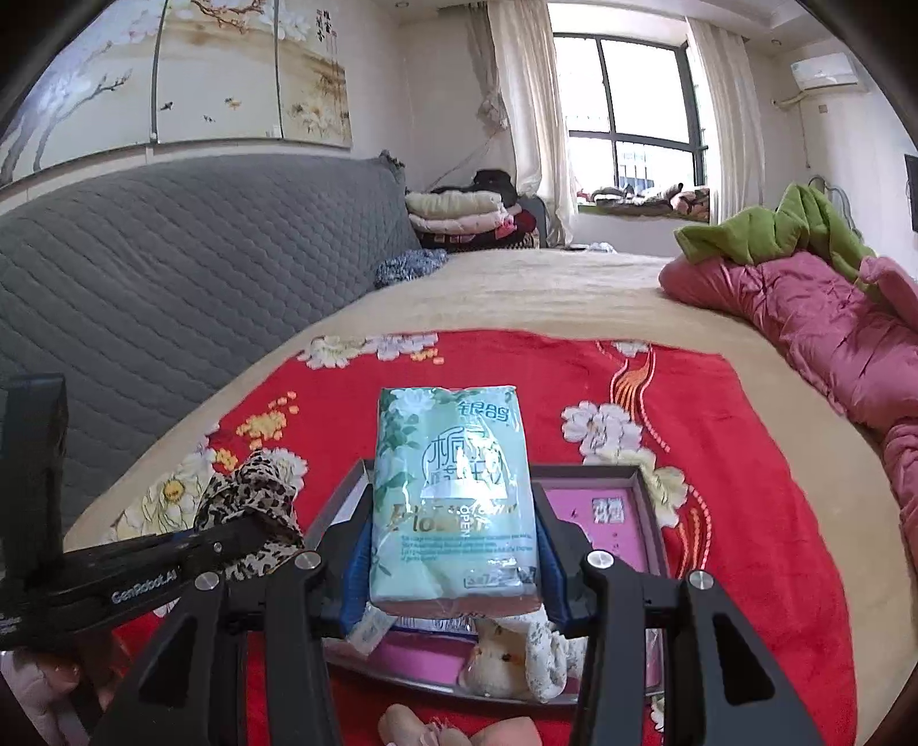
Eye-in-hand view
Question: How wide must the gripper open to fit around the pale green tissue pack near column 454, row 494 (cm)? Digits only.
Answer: 4.6

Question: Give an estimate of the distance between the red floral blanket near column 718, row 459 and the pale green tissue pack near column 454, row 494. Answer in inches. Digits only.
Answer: 15.1

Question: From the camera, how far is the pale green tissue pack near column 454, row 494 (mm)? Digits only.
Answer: 96

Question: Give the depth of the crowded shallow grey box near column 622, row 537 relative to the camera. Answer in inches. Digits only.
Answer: 10.9

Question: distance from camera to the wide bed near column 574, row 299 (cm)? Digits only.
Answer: 88.7

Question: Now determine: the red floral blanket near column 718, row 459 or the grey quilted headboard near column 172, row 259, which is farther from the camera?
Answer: grey quilted headboard

